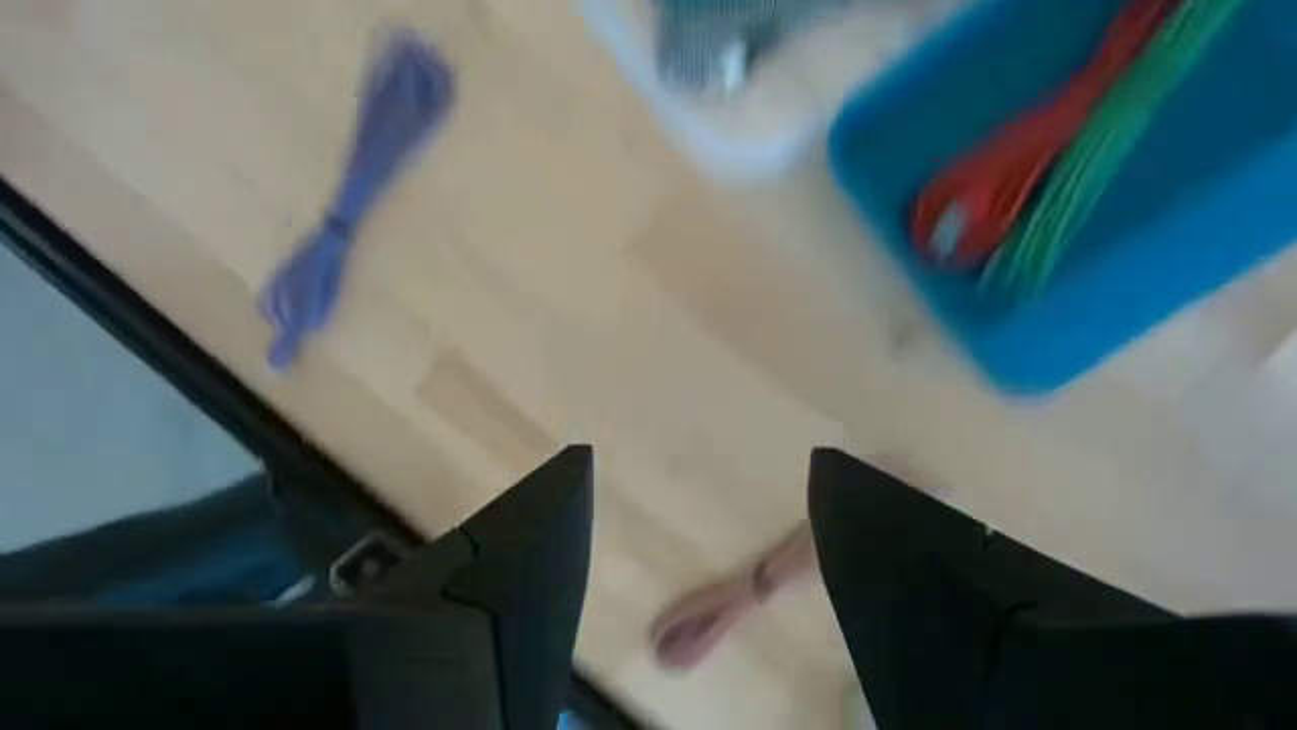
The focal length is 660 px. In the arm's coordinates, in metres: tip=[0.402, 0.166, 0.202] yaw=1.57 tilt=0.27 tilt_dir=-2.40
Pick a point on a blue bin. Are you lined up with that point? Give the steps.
Blue bin: pixel (1196, 215)
Where the gripper would land: (749, 330)
Gap right in the picture ≈ 0.178 m
Gap up in the picture ≈ 0.052 m
Picture right, in the arm's axes = (cos(yaw), sin(yaw)) = (cos(1.57), sin(1.57)) = (0.001, 1.000)
Picture up, in the arm's axes = (-sin(yaw), cos(yaw)) = (-1.000, 0.001)
Move = gap right * picture right + gap up * picture up = 0.178 * (0.001, 1.000) + 0.052 * (-1.000, 0.001) = (-0.052, 0.178) m
Target = tip + move = (0.402, 0.166) + (-0.052, 0.178) = (0.350, 0.344) m
Length of the move = sqrt((-0.052)^2 + 0.178^2) = 0.185 m
Lined up (within 0.02 m)? 0.185 >= 0.02, so no
